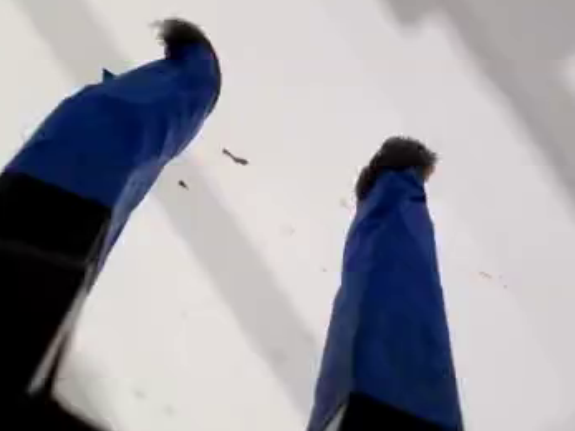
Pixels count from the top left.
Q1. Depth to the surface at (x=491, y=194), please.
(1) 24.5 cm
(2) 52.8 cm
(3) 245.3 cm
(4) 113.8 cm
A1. 1

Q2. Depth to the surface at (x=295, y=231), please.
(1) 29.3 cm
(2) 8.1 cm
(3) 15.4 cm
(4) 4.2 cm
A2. 1

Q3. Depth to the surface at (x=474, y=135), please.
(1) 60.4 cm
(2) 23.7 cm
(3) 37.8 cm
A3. 2

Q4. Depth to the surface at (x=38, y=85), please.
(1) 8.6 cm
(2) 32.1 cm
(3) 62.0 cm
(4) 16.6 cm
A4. 2

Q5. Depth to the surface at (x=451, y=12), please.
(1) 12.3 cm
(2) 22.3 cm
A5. 2

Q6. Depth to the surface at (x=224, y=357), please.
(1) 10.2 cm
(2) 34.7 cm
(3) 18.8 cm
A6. 2

